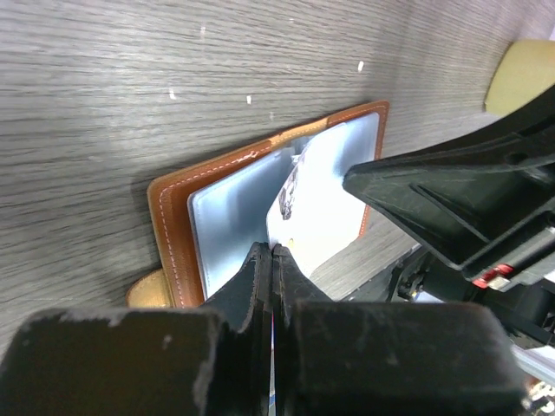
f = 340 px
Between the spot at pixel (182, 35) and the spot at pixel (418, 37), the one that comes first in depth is the spot at pixel (182, 35).
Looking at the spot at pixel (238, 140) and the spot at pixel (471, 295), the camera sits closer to the spot at pixel (238, 140).
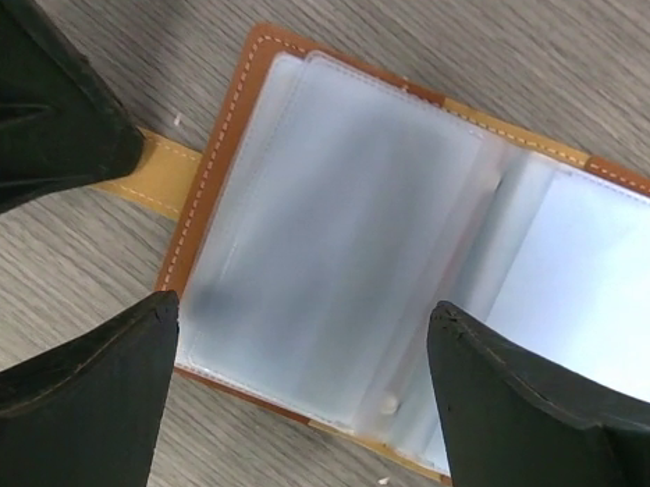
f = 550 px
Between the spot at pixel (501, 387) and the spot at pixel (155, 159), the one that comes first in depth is the spot at pixel (501, 387).
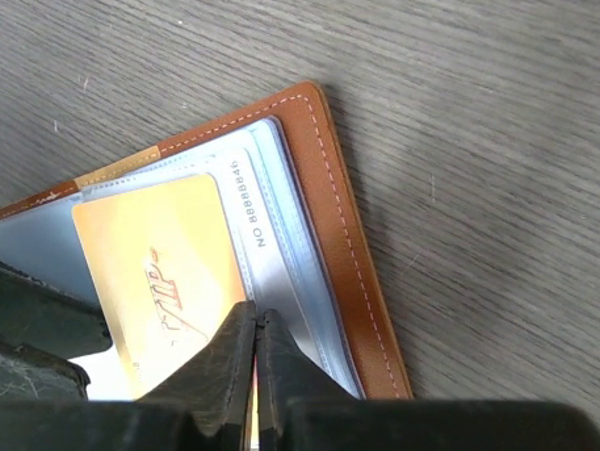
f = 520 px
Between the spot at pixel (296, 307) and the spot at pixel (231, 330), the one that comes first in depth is the spot at pixel (231, 330).
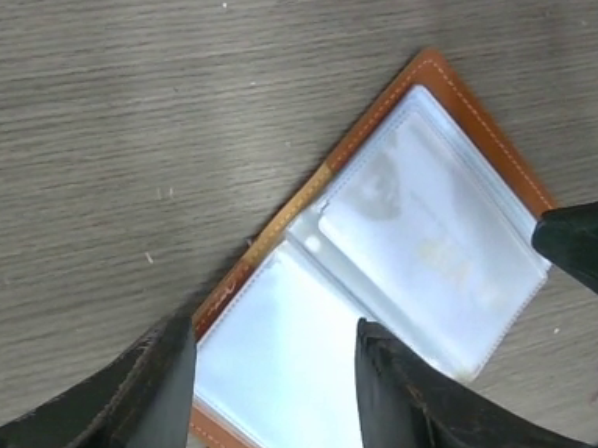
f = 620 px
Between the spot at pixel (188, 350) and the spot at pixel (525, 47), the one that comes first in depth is the spot at pixel (188, 350).
